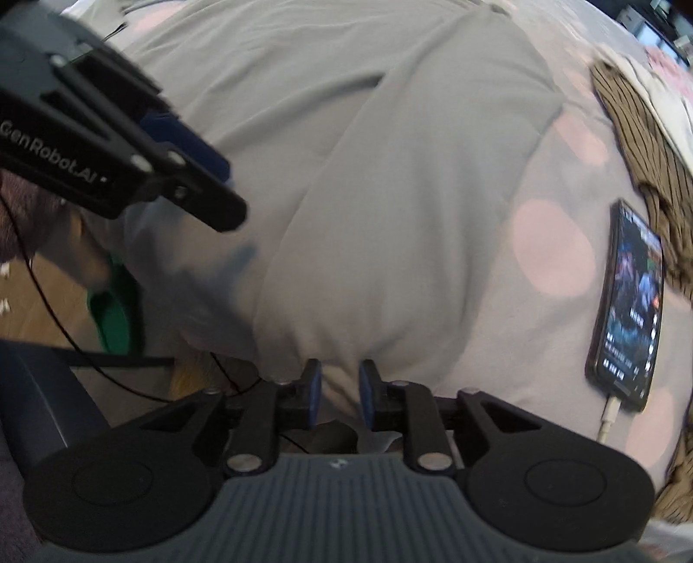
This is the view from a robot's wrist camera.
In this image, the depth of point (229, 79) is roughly 0.20 m.
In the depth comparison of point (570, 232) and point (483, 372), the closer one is point (483, 372).
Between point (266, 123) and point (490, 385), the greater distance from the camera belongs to point (266, 123).
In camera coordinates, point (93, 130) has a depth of 0.06 m.
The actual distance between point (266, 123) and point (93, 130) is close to 0.14 m.
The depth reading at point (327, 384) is 0.16 m.
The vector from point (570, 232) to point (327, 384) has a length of 0.19 m.
